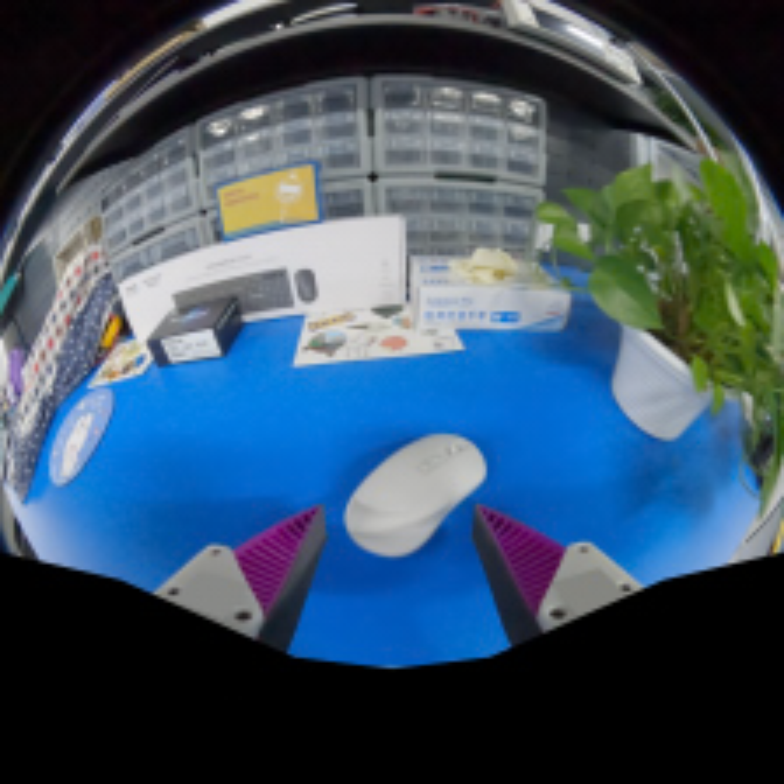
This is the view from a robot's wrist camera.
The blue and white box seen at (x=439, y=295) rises 7.0 centimetres from the table.
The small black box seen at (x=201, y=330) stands 5.3 centimetres high.
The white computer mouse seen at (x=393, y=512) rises 2.9 centimetres from the table.
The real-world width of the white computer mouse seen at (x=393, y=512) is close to 5.6 centimetres.
